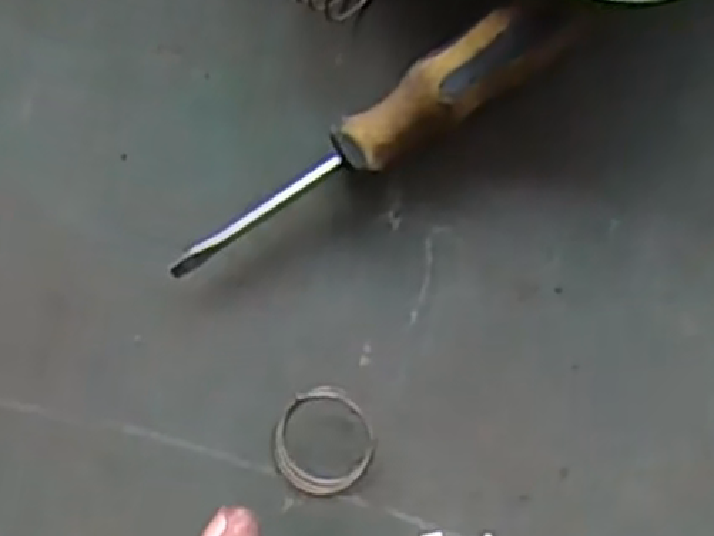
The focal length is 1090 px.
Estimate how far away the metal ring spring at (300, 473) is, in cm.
37.6
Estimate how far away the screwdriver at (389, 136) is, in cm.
37.1
